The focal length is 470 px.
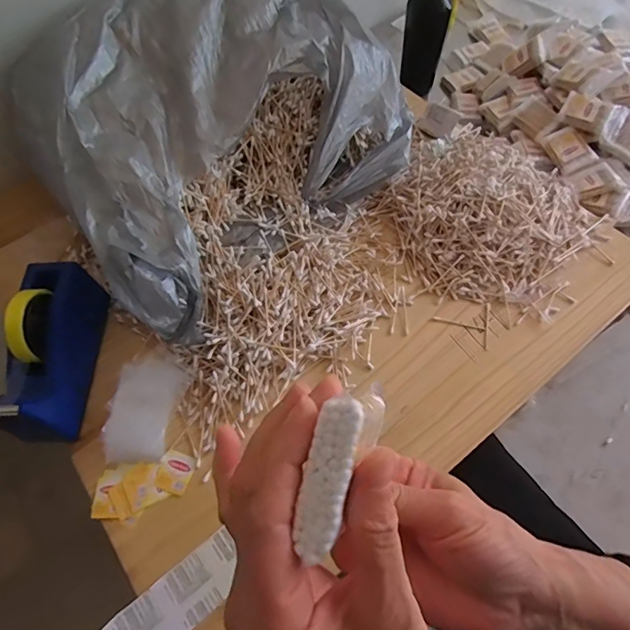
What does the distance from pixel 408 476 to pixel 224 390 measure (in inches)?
13.57

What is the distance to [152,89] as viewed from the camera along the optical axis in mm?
589

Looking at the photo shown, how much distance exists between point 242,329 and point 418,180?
340 mm

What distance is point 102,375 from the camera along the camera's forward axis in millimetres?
593

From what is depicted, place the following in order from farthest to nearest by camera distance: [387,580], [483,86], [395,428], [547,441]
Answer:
[547,441] > [483,86] > [395,428] > [387,580]

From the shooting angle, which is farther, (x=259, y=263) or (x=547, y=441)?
(x=547, y=441)

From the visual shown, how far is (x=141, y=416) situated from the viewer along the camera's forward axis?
1.795ft

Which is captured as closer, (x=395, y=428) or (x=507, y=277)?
(x=395, y=428)

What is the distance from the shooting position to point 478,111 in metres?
0.830

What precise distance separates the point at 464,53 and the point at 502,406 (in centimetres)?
71.4

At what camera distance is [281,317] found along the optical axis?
0.595 metres

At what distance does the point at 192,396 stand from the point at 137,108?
14.30 inches

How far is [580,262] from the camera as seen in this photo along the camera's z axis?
2.119 ft

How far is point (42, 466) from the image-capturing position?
104.1 cm

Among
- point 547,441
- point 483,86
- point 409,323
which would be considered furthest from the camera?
point 547,441

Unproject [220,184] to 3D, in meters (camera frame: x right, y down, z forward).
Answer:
(-0.131, -0.179, 0.637)

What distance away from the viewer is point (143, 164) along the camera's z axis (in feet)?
1.785

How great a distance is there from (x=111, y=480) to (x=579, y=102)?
0.844 metres

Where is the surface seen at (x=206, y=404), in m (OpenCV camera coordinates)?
(-0.133, 0.109, 0.573)

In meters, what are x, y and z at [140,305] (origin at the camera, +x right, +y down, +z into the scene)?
(-0.221, -0.012, 0.588)

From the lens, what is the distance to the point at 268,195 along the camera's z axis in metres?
0.664

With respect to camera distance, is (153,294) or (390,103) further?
(390,103)

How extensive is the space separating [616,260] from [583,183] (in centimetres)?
14.5
